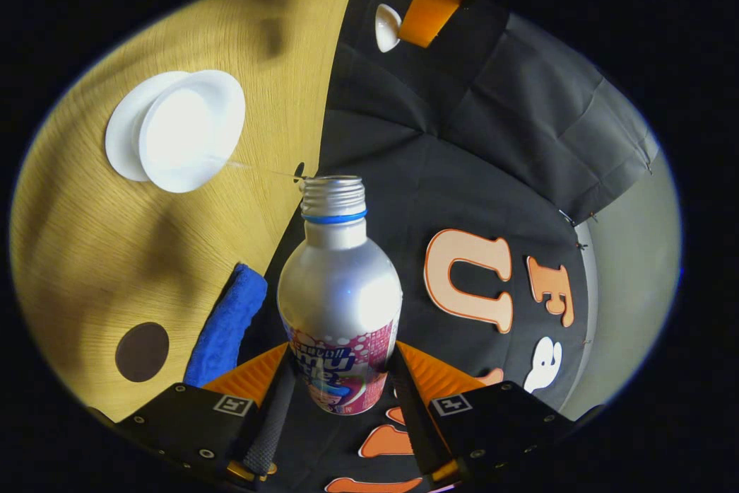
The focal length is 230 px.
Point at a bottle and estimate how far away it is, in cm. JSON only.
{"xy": [340, 288], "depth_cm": 8.3}
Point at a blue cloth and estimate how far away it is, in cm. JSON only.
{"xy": [215, 355], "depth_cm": 33.6}
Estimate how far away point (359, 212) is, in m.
0.086
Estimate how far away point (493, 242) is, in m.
0.527
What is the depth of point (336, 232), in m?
0.085
